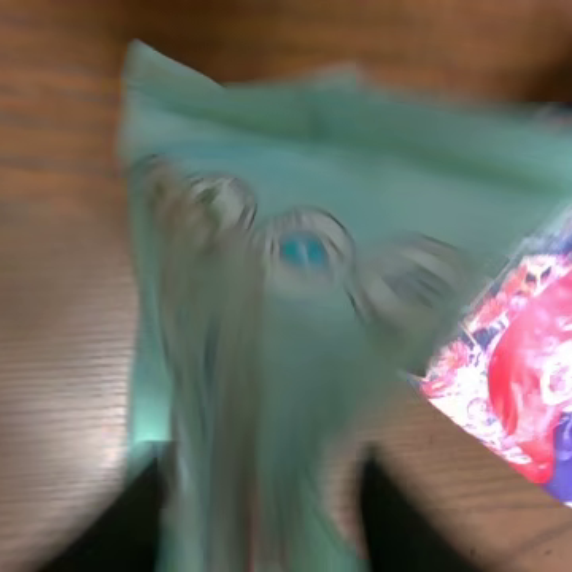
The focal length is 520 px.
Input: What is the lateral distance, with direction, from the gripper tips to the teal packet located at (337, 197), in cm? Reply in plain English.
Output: The horizontal offset in the image from the tool tip to the teal packet located at (337, 197) is 3.0 cm to the right.
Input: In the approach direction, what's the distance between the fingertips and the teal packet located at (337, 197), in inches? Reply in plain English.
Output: Counting only the direction the gripper points, the teal packet located at (337, 197) is ahead of the jaw tips by 4.6 in.
